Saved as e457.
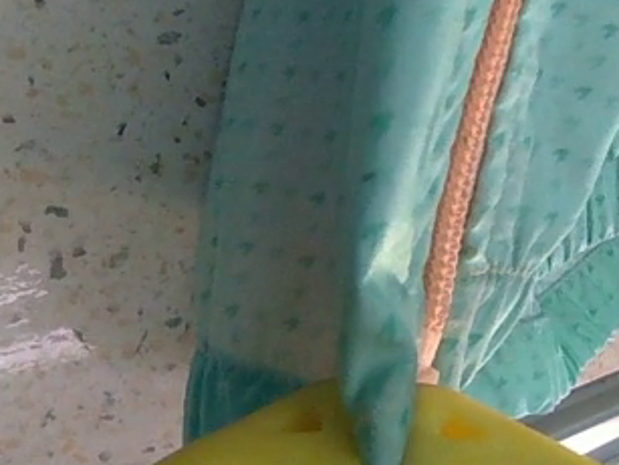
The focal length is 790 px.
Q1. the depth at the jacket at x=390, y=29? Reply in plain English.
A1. The depth of the jacket at x=390, y=29 is 3.1 inches.

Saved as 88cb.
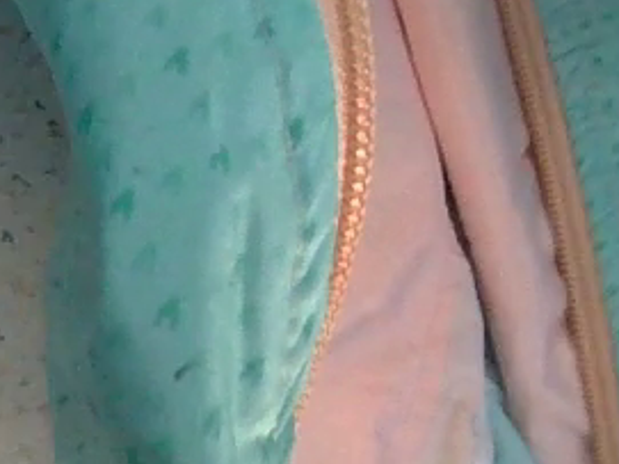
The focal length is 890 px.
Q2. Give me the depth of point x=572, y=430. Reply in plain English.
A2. Point x=572, y=430 has a depth from the camera of 7.7 inches.

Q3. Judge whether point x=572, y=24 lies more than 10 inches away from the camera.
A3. no

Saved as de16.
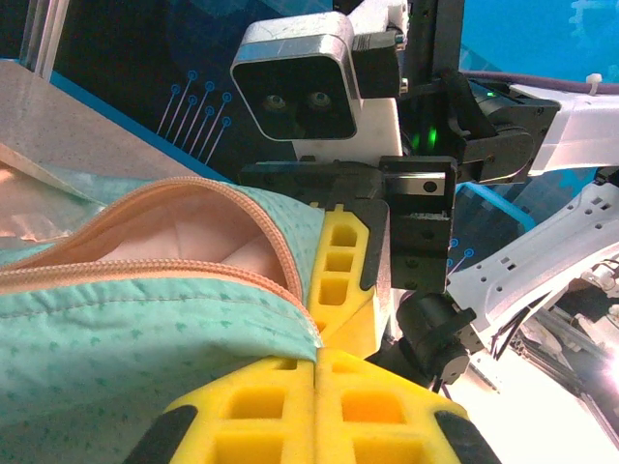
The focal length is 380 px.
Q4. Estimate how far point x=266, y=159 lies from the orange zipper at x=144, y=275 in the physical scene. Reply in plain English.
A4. Going straight from the orange zipper at x=144, y=275 to point x=266, y=159 covers 25.4 inches.

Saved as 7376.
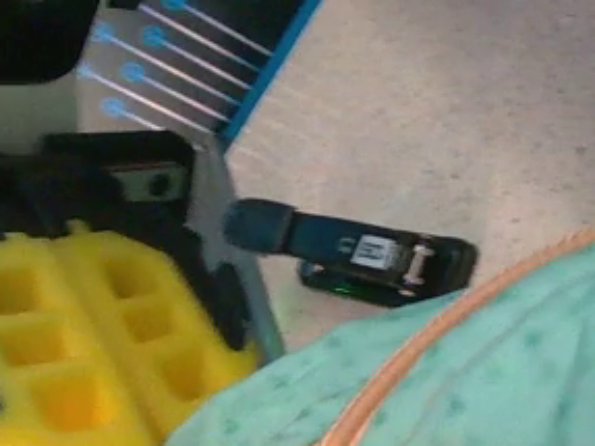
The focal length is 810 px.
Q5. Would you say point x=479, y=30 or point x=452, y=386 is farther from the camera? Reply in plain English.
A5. Of the pair point x=479, y=30 and point x=452, y=386, the one farther out is point x=479, y=30.

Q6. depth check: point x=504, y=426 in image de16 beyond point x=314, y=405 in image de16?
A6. yes

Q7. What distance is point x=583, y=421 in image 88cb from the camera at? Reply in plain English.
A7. Looking through the camera, point x=583, y=421 in image 88cb is about 7.7 inches away.

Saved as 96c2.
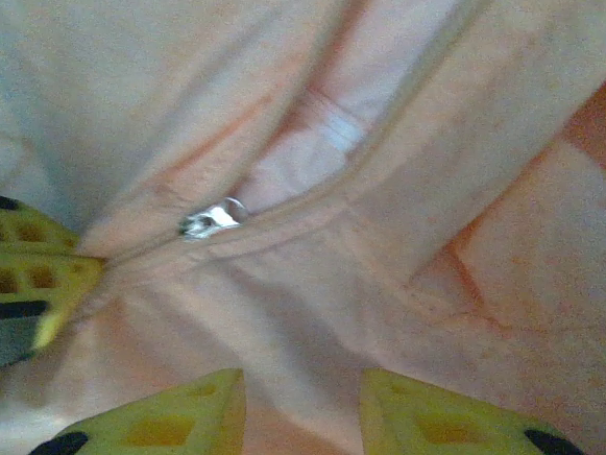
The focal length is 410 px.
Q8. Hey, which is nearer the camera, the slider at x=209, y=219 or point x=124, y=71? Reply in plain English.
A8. Between the slider at x=209, y=219 and point x=124, y=71, the lens is nearest to the slider at x=209, y=219.

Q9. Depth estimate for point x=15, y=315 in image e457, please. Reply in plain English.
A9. Relative to the camera, point x=15, y=315 in image e457 sits at a depth of 5.9 inches.

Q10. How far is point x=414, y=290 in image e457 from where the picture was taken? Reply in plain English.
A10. Point x=414, y=290 in image e457 has a depth from the camera of 3.3 inches.

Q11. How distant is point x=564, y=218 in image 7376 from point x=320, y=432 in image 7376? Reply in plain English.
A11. The actual distance between point x=320, y=432 in image 7376 and point x=564, y=218 in image 7376 is close to 9.0 inches.

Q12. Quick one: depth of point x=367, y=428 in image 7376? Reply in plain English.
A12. Measured from the camera, point x=367, y=428 in image 7376 is 3.6 inches away.

